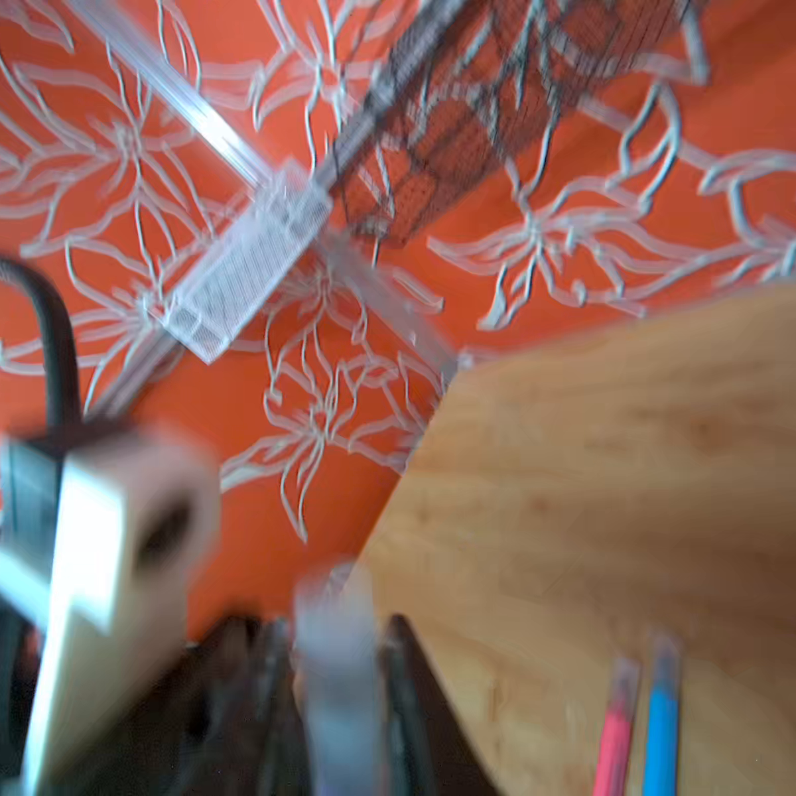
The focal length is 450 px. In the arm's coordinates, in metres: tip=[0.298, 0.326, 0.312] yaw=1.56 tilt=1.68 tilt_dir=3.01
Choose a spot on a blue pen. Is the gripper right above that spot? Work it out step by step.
Blue pen: pixel (666, 686)
Going straight down, the gripper lands: below the image
Gap right in the image: about 0.007 m
Gap up in the image: about 0.142 m
Image right, in the arm's axes = (cos(yaw), sin(yaw)) = (cos(1.56), sin(1.56)) = (0.011, 1.000)
Image up, in the arm's axes = (-sin(yaw), cos(yaw)) = (-1.000, 0.011)
Move = gap right * image right + gap up * image up = 0.007 * (0.011, 1.000) + 0.142 * (-1.000, 0.011) = (-0.142, 0.009) m
Goal = tip + move = (0.298, 0.326) + (-0.142, 0.009) = (0.156, 0.335) m
Length of the move = sqrt((-0.142)^2 + 0.009^2) = 0.142 m
Lined up (within 0.02 m)? 0.142 >= 0.02, so no
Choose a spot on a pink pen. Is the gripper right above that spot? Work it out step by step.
Pink pen: pixel (617, 728)
Going straight down, the gripper lands: below the image
Gap right in the image: about -0.034 m
Gap up in the image: about 0.140 m
Image right, in the arm's axes = (cos(yaw), sin(yaw)) = (cos(1.56), sin(1.56)) = (0.011, 1.000)
Image up, in the arm's axes = (-sin(yaw), cos(yaw)) = (-1.000, 0.011)
Move = gap right * image right + gap up * image up = -0.034 * (0.011, 1.000) + 0.140 * (-1.000, 0.011) = (-0.140, -0.032) m
Goal = tip + move = (0.298, 0.326) + (-0.140, -0.032) = (0.158, 0.294) m
Length of the move = sqrt((-0.140)^2 + (-0.032)^2) = 0.144 m
Lined up (within 0.02 m)? 0.144 >= 0.02, so no
